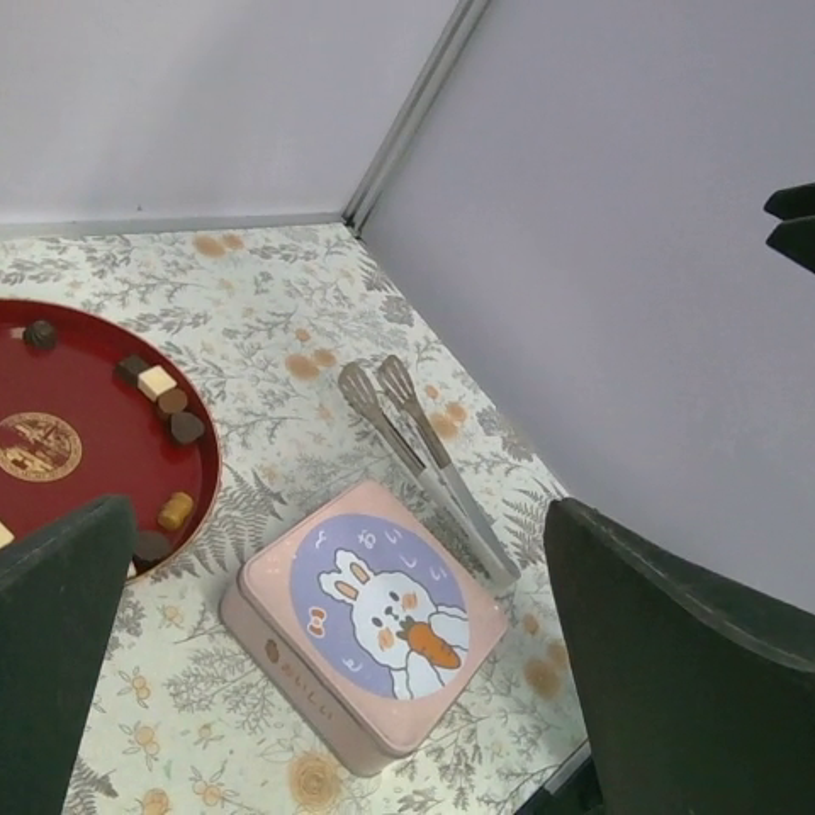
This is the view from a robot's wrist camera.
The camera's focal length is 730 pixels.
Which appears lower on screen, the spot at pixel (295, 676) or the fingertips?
the spot at pixel (295, 676)
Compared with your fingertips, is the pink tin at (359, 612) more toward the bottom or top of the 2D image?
bottom
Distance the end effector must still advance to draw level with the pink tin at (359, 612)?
~16.8 cm
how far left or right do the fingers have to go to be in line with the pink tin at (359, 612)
0.9 cm right
